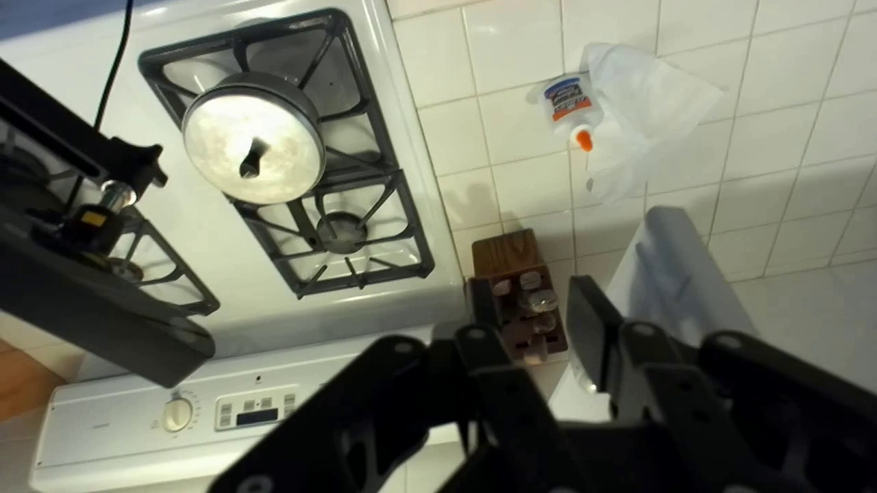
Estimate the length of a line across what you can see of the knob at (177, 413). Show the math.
Real span ≈ 5.3 cm
Opposite edges: (177, 398), (177, 431)
Span in pixels = 431 - 398 = 33 px
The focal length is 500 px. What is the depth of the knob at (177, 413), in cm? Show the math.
Depth = focal length · real span / span in pixels = 500 · 5.3 / 33 = 80.3 cm
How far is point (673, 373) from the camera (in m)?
0.101
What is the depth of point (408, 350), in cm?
11.7
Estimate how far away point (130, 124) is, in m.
0.658
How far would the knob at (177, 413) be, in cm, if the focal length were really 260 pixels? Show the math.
Depth = focal length · real span / span in pixels = 260 · 5.3 / 33 = 41.8 cm
